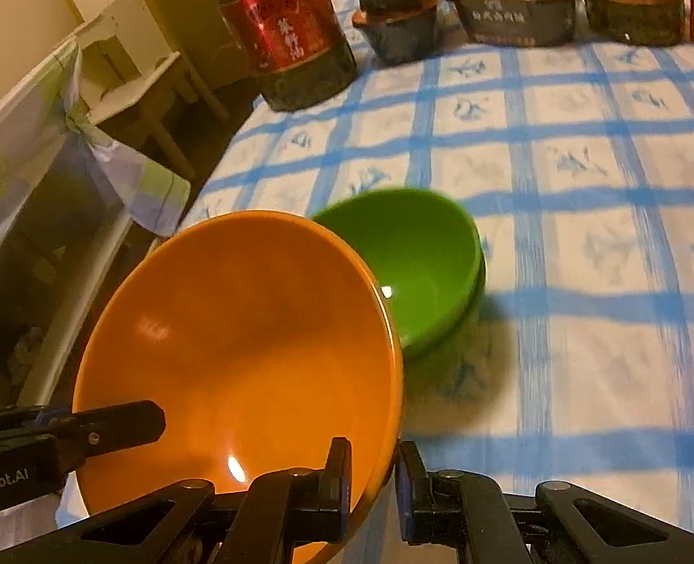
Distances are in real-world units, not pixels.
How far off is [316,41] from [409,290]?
46.1cm

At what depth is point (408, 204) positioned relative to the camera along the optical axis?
0.364 m

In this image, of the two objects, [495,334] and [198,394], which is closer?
[198,394]

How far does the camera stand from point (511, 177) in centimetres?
45.7

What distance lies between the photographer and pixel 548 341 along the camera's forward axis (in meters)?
0.334

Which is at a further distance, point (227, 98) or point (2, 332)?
point (227, 98)

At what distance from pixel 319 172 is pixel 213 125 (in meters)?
1.629

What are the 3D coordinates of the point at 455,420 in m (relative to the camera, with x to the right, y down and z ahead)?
(0.077, 0.097, 0.327)

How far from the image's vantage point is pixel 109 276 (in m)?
1.036

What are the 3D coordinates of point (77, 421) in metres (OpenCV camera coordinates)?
(-0.104, 0.050, 0.159)

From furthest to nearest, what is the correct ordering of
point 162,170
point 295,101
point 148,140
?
point 148,140 → point 162,170 → point 295,101

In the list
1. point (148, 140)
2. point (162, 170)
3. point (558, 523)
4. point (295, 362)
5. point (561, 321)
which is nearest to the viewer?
point (558, 523)

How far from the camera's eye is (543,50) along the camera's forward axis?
23.63 inches

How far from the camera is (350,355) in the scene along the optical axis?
183mm

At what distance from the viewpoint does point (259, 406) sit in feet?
0.664

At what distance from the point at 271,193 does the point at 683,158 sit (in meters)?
0.472

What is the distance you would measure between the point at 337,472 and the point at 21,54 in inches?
78.46

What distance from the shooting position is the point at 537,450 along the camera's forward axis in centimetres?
28.9

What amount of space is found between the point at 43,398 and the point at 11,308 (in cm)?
44.6

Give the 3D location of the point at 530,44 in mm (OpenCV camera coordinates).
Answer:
(257, -349, 605)

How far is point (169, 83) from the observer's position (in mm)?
1618

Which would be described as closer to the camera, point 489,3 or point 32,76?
point 489,3

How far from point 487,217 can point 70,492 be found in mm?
504
